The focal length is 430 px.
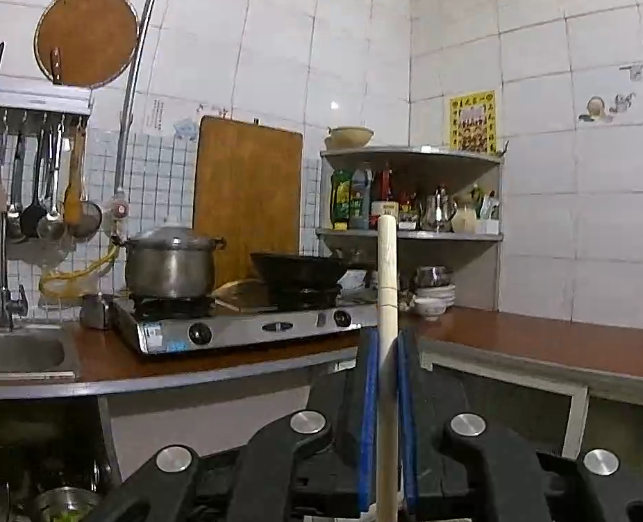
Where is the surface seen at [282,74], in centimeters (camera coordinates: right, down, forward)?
(-16.9, -73.0, 158.5)

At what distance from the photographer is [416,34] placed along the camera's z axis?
1979 millimetres

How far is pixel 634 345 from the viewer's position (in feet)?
3.255

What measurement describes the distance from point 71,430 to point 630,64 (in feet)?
6.658

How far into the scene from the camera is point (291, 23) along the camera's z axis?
158.1 centimetres

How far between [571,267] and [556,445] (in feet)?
2.461

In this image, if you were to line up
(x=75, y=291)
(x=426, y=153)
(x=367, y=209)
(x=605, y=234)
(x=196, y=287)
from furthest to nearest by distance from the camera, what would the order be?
(x=367, y=209) → (x=426, y=153) → (x=605, y=234) → (x=75, y=291) → (x=196, y=287)

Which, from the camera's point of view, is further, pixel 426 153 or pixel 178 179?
pixel 426 153

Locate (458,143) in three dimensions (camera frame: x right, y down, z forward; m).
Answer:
(0.607, -0.528, 1.802)

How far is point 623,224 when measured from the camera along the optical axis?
1.227m

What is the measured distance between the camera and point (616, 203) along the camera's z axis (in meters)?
1.245

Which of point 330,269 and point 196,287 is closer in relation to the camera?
point 196,287

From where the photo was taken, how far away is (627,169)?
1201mm

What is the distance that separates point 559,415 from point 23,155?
1621 millimetres

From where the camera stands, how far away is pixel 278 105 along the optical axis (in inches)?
62.65

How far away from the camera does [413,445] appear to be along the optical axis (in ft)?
0.240

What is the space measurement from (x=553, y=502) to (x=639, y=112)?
162.4 cm

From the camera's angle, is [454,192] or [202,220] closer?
[202,220]

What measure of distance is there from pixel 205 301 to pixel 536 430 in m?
0.918

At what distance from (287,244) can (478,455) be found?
1.573 meters

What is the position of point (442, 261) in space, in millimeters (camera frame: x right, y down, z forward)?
(528, 3, 1830)

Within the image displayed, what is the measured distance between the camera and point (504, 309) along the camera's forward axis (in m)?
1.628

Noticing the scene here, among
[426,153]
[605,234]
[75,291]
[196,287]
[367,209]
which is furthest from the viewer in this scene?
[367,209]
